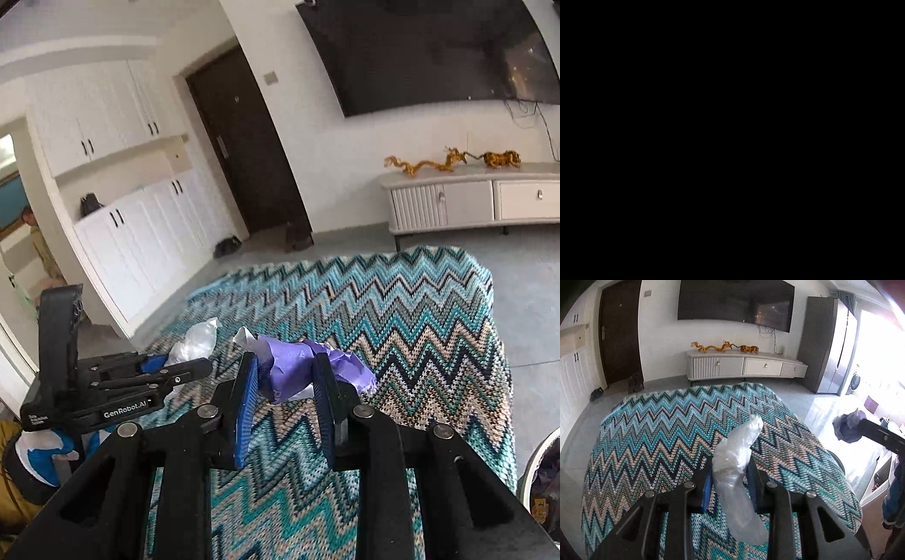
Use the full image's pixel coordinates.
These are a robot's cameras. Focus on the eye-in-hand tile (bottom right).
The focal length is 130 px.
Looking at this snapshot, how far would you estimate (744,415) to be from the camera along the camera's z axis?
0.36 meters

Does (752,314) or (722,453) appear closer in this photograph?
(722,453)

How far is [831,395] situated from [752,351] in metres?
1.80

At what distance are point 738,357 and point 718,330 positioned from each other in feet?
1.46

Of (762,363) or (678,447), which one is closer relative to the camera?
(678,447)

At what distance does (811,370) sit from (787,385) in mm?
532

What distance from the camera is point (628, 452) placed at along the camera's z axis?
0.22m

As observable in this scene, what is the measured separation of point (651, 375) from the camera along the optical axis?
139.9cm

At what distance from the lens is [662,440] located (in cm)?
26.4

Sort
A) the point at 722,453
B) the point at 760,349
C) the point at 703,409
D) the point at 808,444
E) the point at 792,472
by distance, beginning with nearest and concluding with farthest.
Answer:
the point at 722,453 → the point at 792,472 → the point at 808,444 → the point at 703,409 → the point at 760,349

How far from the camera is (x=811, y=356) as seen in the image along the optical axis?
65.20 inches

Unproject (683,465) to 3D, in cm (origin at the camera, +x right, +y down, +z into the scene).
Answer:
(-8.8, 7.5, 22.7)

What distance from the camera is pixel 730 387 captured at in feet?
1.53

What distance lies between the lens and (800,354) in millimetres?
1848

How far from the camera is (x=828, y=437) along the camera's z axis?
1.04m

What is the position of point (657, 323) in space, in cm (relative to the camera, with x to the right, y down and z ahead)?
(-82.3, -115.3, 99.3)

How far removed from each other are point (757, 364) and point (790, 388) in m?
0.65
